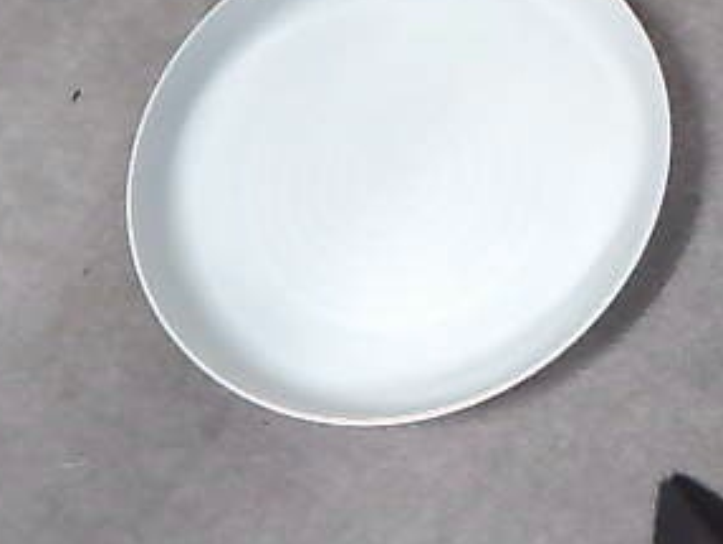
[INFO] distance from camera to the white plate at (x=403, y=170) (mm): 391
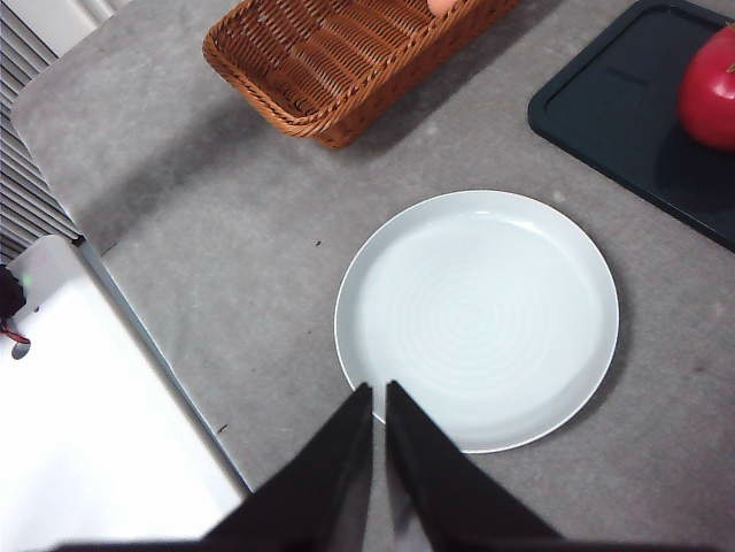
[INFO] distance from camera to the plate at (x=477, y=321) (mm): 354
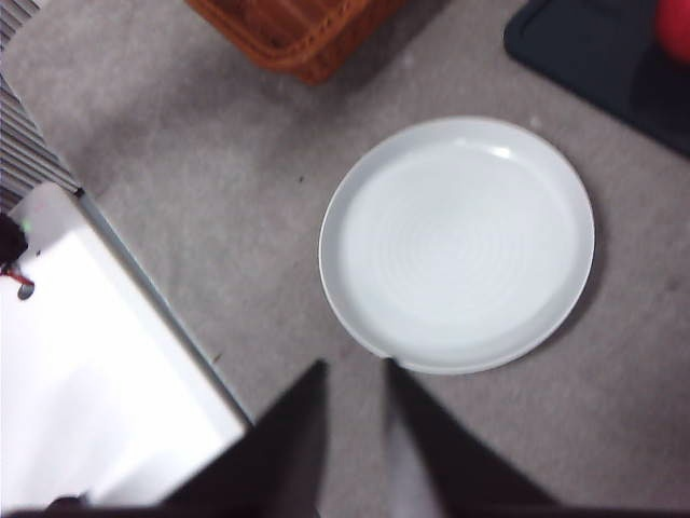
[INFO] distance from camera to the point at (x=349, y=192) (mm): 379
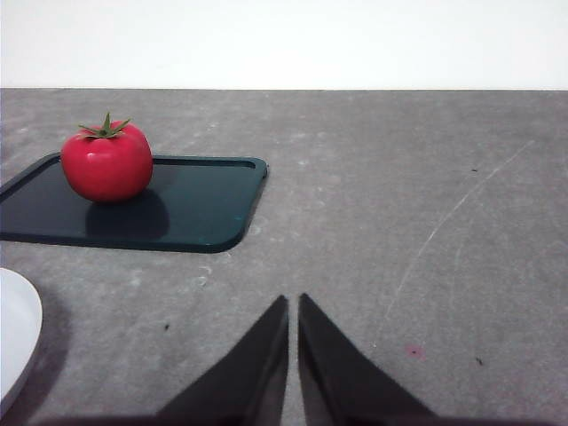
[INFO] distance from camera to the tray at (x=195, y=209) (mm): 378
